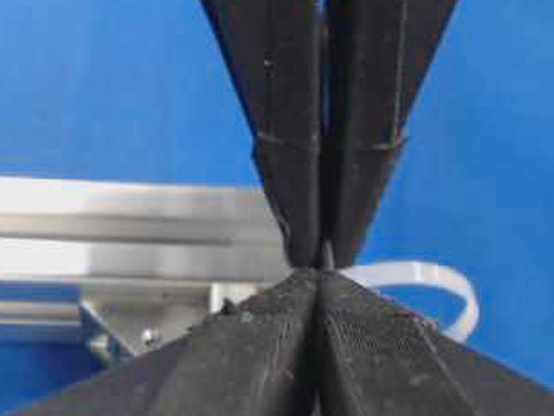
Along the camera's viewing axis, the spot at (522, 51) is 14.0 in out.
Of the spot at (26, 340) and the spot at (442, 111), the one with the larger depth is the spot at (442, 111).
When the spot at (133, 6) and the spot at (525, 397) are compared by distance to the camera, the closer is the spot at (525, 397).
